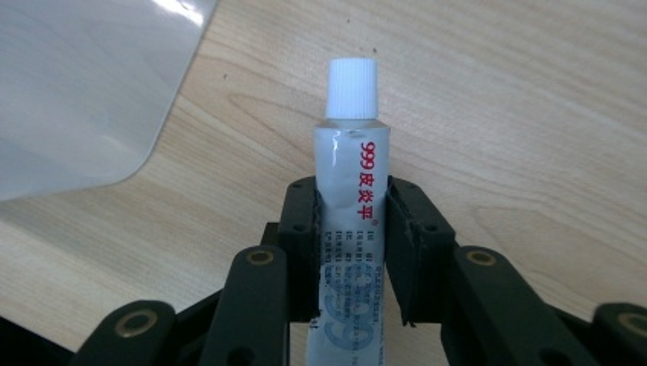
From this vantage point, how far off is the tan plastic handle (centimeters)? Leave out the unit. not in frame
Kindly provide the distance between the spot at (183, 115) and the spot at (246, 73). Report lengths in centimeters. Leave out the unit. 3.2
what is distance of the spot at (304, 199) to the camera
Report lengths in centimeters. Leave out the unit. 8.9
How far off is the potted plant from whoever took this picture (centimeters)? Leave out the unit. not visible
